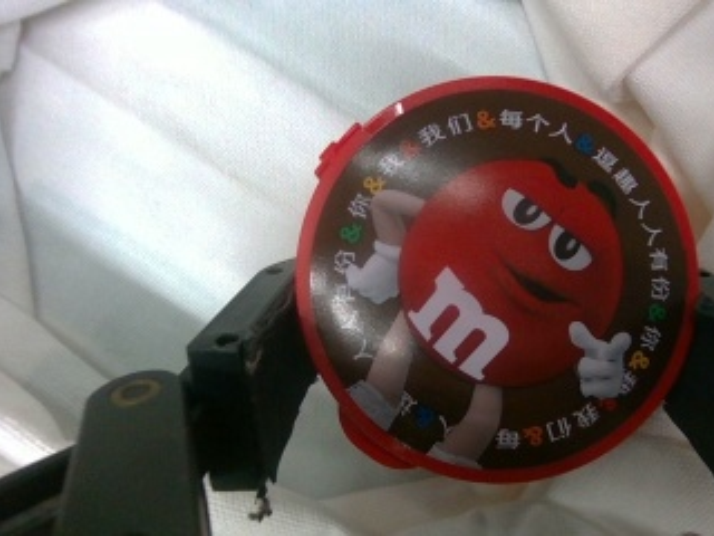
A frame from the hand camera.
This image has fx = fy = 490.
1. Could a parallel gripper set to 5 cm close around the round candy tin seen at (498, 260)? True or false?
False.
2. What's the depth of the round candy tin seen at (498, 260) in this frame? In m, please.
Estimated at 0.082 m.
